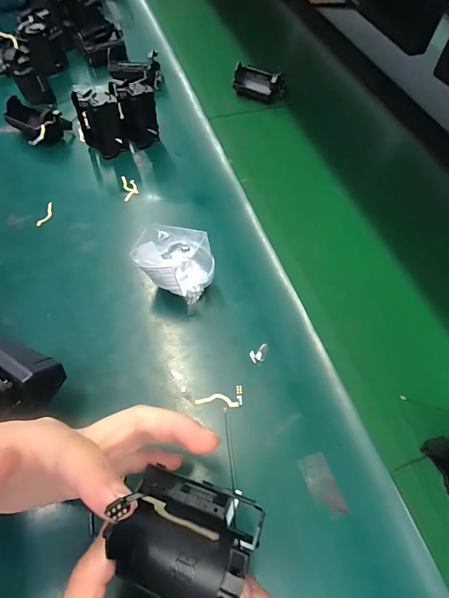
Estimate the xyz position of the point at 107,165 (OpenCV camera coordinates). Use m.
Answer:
(-0.155, -0.176, 0.443)

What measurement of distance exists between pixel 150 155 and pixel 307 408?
0.368 metres

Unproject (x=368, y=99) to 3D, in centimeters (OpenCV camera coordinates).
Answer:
(24.6, -34.2, 57.2)

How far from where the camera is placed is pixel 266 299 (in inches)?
13.20

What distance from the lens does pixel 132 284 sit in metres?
0.347

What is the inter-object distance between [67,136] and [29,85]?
0.108 m

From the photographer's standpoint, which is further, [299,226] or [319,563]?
[299,226]

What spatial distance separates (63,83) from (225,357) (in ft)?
1.824

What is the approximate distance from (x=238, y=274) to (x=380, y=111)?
0.448 m

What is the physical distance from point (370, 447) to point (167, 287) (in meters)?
0.217

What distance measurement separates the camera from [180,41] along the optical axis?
0.889 m

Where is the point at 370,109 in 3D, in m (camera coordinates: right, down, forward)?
(0.251, -0.327, 0.578)

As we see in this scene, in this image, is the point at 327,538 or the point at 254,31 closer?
the point at 327,538

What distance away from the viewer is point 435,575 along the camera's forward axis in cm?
23.7

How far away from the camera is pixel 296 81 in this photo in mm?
630

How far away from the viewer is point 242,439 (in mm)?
275

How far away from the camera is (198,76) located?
95.2 centimetres

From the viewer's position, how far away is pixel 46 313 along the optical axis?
327 mm

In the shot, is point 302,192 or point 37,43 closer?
point 302,192

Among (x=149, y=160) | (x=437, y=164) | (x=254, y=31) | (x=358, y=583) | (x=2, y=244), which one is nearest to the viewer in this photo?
(x=358, y=583)

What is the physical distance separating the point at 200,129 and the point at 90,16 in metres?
0.339

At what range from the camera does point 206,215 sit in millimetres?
381

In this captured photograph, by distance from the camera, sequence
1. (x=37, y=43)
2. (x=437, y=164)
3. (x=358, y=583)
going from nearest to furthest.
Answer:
(x=358, y=583) → (x=37, y=43) → (x=437, y=164)
